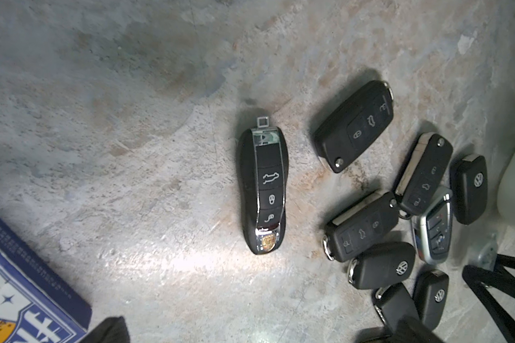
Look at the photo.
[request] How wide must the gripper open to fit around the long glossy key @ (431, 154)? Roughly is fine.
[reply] 3 cm
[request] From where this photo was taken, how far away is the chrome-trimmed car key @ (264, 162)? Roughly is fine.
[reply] 16 cm
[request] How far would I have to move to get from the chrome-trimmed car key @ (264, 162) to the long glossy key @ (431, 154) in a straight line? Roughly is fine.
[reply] 15 cm
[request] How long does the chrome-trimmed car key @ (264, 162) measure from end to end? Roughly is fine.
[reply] 8 cm
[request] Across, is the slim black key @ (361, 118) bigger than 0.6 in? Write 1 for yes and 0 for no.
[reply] 1
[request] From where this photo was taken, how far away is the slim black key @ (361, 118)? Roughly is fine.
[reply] 18 cm
